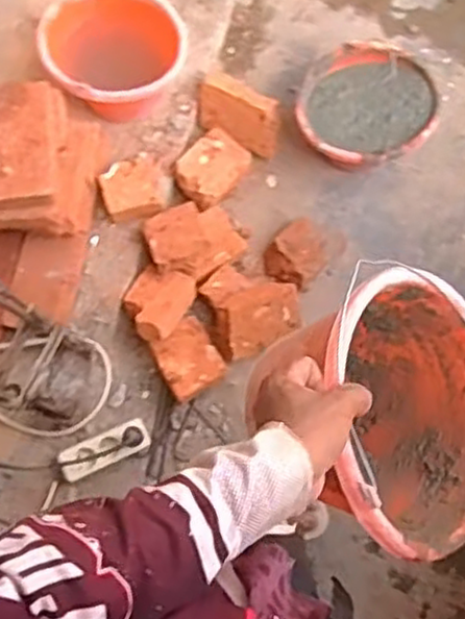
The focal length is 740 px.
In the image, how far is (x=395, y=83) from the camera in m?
1.402

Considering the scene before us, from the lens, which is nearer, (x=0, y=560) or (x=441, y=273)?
(x=0, y=560)

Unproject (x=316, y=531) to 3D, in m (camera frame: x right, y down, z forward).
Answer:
(0.151, 0.399, 1.319)

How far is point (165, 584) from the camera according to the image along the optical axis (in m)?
0.428

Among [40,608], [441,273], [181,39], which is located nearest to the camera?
[40,608]

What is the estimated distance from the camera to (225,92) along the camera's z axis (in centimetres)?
144.0

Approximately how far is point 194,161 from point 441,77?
0.559m

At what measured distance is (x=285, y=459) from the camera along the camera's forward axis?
47.8 centimetres

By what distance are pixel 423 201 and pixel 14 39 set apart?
2.958 feet

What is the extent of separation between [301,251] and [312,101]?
28.3 cm

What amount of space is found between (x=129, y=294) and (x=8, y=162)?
1.104ft

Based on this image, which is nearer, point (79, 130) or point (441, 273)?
point (79, 130)

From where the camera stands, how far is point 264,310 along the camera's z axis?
1370 millimetres

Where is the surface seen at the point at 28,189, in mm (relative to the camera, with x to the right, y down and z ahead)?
(-320, -189, 1198)

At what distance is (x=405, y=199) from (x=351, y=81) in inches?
10.59

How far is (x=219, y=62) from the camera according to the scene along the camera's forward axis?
160.0 cm

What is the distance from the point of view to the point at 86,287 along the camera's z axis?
4.644 ft

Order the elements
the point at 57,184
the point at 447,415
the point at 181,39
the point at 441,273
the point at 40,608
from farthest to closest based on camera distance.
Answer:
1. the point at 441,273
2. the point at 181,39
3. the point at 57,184
4. the point at 447,415
5. the point at 40,608

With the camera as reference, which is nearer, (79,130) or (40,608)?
(40,608)

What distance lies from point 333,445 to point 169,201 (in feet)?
3.256

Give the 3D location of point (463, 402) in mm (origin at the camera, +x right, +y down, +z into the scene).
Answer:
(230, 93, 728)

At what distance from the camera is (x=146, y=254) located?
4.628 feet

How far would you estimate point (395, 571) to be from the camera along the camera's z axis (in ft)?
4.498
